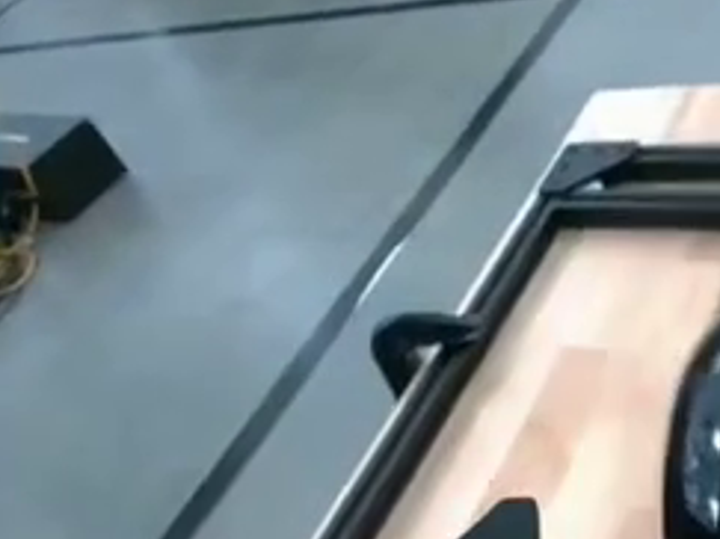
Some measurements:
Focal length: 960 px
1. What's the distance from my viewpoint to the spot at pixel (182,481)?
Maybe 2.06 m.
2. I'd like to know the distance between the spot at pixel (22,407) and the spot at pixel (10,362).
Best guess: 0.23 m.
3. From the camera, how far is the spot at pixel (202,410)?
About 2.22 m.
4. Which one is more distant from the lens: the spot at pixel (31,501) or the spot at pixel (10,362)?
That would be the spot at pixel (10,362).
